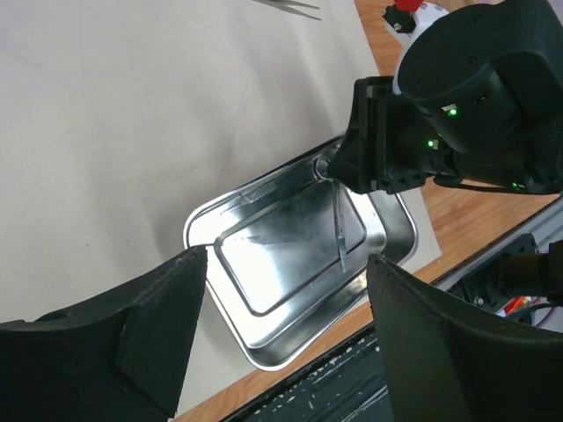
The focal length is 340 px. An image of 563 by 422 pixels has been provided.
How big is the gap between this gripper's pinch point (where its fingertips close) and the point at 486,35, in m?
0.141

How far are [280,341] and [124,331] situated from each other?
28.5 cm

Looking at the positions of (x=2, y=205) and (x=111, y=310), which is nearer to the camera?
(x=111, y=310)

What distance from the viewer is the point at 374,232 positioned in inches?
16.64

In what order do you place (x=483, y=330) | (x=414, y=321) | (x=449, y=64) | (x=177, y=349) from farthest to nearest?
(x=449, y=64) → (x=177, y=349) → (x=414, y=321) → (x=483, y=330)

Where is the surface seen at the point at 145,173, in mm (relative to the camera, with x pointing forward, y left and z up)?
(312, 129, 37)

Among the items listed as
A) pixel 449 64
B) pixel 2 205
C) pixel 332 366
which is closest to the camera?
pixel 449 64

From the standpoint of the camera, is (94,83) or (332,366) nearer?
(94,83)

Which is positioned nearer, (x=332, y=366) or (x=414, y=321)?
(x=414, y=321)

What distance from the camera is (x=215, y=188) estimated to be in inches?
13.34

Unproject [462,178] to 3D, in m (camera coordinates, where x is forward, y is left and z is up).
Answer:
(0.248, -0.127, 0.026)

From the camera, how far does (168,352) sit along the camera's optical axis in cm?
10.2

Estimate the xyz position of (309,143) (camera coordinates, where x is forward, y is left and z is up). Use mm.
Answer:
(397, -26, 81)

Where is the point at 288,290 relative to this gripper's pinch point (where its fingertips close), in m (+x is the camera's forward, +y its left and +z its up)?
(0.211, -0.003, -0.062)

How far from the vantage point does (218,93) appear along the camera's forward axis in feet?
1.163

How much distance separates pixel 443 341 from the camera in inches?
2.90

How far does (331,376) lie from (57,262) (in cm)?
28.9

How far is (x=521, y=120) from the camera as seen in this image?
0.182m

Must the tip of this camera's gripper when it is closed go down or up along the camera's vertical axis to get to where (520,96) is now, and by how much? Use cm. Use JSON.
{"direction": "up", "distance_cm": 7.7}

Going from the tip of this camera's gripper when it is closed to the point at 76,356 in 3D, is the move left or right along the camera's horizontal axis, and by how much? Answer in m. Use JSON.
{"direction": "left", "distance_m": 0.035}

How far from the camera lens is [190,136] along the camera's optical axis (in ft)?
1.099

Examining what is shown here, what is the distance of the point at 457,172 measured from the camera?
0.811ft

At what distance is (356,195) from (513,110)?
246 millimetres

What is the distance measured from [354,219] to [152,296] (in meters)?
0.343

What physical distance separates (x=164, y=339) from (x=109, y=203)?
0.764 feet

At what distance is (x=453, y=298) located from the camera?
0.092m

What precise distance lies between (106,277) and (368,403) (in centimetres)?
30.8
